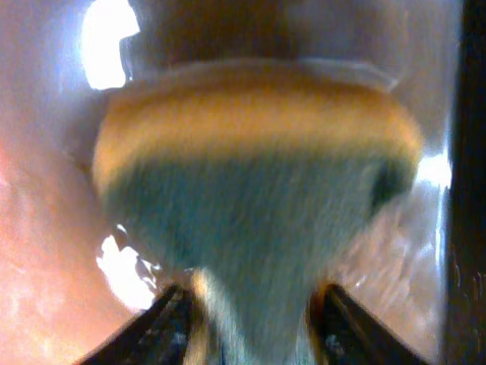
What's the range from the camera to the sponge @ column 257, row 202 in inches? Use a full sentence. Answer: The camera is separated from the sponge @ column 257, row 202 by 3 inches.
in the cam frame, jaws up or down toward the sponge @ column 257, row 202
Use a full sentence. Answer: To be aimed dead at the sponge @ column 257, row 202, I should move in my camera view up.
